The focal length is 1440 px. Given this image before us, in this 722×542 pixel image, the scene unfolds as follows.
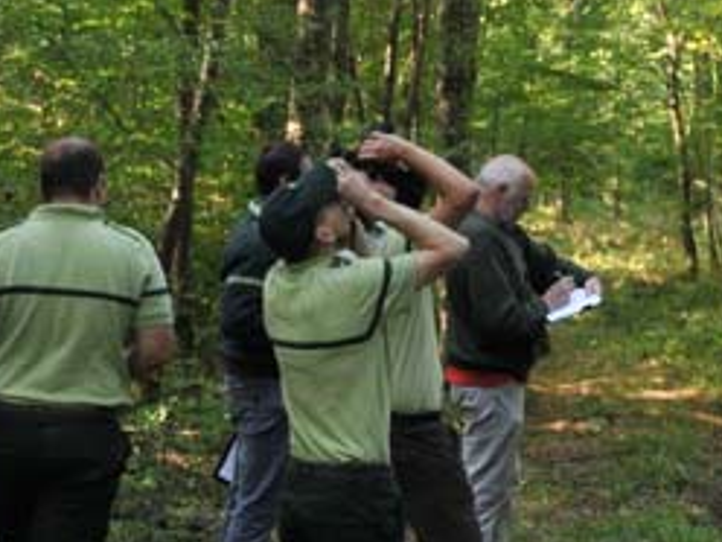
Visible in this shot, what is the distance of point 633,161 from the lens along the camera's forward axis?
1033 inches

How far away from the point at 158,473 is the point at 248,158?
210 inches

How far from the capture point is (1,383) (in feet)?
17.0

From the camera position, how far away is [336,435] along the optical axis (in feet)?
14.5

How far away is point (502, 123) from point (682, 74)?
343 centimetres

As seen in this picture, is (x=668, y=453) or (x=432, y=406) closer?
(x=432, y=406)

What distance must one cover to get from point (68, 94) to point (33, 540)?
22.3 ft

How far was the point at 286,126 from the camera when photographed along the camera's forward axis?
11167 mm

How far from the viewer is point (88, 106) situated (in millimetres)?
11488

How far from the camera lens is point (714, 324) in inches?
725

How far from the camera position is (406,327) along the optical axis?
17.9ft

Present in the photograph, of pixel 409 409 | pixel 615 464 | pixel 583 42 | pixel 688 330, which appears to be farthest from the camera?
pixel 583 42

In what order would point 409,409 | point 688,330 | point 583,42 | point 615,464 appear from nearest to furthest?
point 409,409 < point 615,464 < point 688,330 < point 583,42

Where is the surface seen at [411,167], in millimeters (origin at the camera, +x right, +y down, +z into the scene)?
(171, -348, 4944)

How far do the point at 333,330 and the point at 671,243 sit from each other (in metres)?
23.6

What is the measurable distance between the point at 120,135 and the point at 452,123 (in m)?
2.67

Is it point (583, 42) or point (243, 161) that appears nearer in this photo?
point (243, 161)

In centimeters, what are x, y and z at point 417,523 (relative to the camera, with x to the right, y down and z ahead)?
(22, 100, 565)

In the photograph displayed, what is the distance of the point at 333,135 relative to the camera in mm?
10718

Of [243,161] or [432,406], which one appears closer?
[432,406]

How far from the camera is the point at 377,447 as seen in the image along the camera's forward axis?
4.44m

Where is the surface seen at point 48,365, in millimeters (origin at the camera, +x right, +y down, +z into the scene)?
(-1132, 342, 5152)

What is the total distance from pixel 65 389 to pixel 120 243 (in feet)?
1.90
